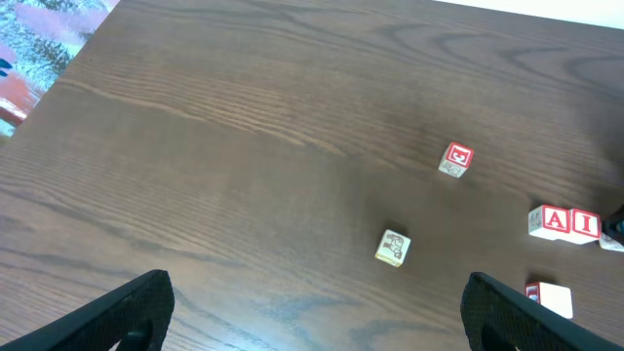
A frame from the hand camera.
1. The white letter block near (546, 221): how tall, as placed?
It stands 3.1 cm high.
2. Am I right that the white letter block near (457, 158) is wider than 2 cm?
Yes.
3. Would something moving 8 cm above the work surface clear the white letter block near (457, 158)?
Yes.
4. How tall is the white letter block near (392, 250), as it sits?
I'd say 3.1 cm.
